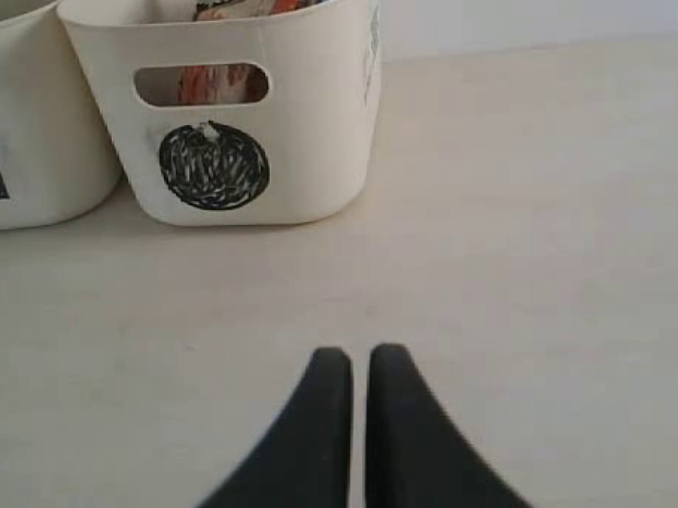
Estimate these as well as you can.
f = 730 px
range to pixel 619,27 (mm) = 643
pixel 136,437 depth estimate (mm) = 361
camera-to-pixel 257,231 distance (mm) = 483
farther item, pixel 213,487 vs pixel 628,256 = pixel 628,256
pixel 604,45 distance from viewpoint (mm) = 645
distance from pixel 628,256 to pixel 213,487 (mm) = 254
